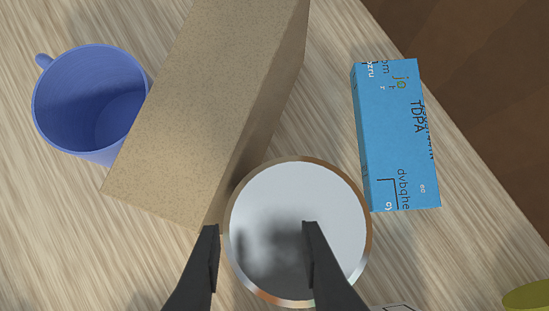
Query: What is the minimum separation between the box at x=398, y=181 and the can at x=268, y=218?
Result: roughly 2.2 centimeters
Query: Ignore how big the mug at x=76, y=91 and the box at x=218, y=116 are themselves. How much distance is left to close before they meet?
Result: roughly 1.5 centimeters
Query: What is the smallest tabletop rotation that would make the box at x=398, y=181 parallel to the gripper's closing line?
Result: roughly 88°
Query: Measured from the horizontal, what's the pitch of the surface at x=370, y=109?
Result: roughly 0°
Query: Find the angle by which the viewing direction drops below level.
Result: roughly 77°
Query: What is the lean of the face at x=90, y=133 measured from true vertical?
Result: roughly 3°
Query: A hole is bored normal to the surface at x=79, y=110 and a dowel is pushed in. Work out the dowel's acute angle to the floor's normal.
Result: roughly 88°
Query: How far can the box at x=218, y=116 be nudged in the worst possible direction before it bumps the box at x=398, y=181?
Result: roughly 4.1 centimeters
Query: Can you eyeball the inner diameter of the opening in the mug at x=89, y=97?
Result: roughly 7.1 centimeters
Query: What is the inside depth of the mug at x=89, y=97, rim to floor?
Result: roughly 7.1 centimeters
